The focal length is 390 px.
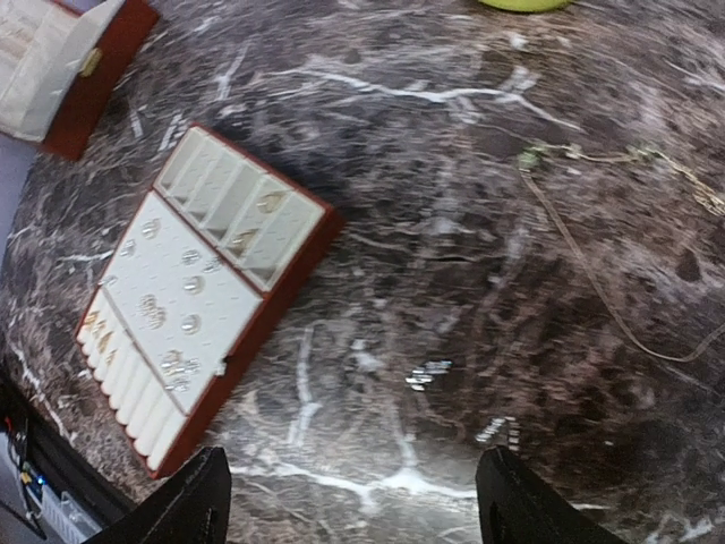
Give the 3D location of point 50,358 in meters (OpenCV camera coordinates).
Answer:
(-0.331, 0.094, 0.331)

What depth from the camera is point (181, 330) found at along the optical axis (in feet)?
0.729

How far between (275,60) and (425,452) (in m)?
0.297

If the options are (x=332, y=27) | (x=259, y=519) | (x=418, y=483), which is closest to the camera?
(x=418, y=483)

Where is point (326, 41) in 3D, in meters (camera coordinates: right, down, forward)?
(-0.019, -0.178, 0.263)

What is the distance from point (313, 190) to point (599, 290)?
171 millimetres

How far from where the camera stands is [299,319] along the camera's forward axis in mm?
219

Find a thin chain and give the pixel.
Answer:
(569, 244)

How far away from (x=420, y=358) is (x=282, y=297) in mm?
82

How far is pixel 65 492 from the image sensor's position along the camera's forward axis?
283mm

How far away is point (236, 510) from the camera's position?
209 millimetres

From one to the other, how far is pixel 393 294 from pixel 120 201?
28.3 centimetres

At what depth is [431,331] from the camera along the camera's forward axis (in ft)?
0.621

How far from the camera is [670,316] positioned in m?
0.143

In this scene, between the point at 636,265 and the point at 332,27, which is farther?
the point at 332,27

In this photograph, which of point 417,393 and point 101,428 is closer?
point 417,393

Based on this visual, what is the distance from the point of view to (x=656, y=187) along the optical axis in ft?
0.512

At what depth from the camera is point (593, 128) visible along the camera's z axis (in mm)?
175
